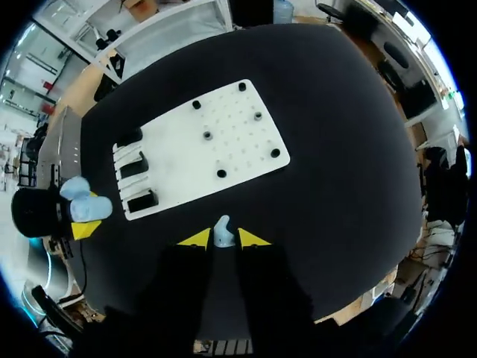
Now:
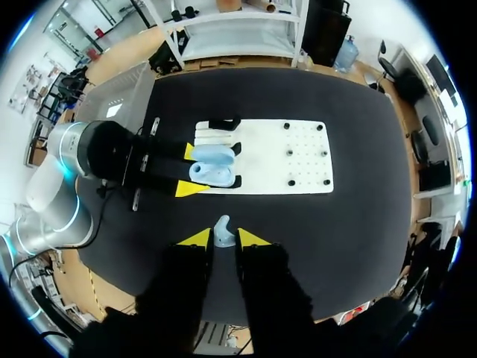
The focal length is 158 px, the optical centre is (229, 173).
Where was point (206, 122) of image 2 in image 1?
[120, 141]
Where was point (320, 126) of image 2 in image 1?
[242, 84]
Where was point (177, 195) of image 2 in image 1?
[77, 239]
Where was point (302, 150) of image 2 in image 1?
[226, 124]
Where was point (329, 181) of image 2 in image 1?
[278, 150]
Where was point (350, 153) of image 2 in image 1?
[300, 101]
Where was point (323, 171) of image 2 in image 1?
[264, 140]
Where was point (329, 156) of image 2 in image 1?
[268, 115]
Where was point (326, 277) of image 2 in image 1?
[324, 272]
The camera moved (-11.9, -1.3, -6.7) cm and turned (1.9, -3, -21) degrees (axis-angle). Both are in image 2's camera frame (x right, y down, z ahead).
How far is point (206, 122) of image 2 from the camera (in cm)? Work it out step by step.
Same point in image 1: (120, 141)
Lens distortion: too large to triangulate
Estimated depth ≈ 33.8 cm
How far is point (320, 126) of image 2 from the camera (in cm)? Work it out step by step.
Same point in image 1: (242, 84)
Lens distortion: too large to triangulate
Estimated depth ≈ 29.6 cm
